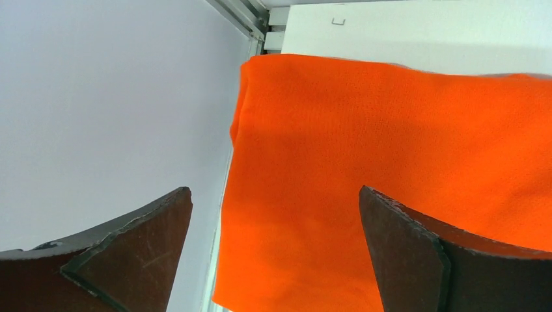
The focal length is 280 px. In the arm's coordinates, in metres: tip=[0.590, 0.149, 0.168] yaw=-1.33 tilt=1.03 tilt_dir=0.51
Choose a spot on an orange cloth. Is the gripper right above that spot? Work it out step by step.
Orange cloth: at (345, 125)
Spot straight below the gripper: (328, 191)
Gap right in the picture ≈ 0.018 m
Gap up in the picture ≈ 0.061 m
Picture right, in the arm's axes = (cos(yaw), sin(yaw)) = (cos(-1.33), sin(-1.33)) = (0.238, -0.971)
Picture up, in the arm's axes = (-sin(yaw), cos(yaw)) = (0.971, 0.238)
Move = gap right × picture right + gap up × picture up = 0.018 × (0.238, -0.971) + 0.061 × (0.971, 0.238) = (0.064, -0.003) m
New position = tip + move = (0.590, 0.149) + (0.064, -0.003) = (0.654, 0.146) m
Distance to move = √(0.064² + (-0.003)²) = 0.064 m
Lined up (within 0.02 m)? 0.064 ≥ 0.02, so no
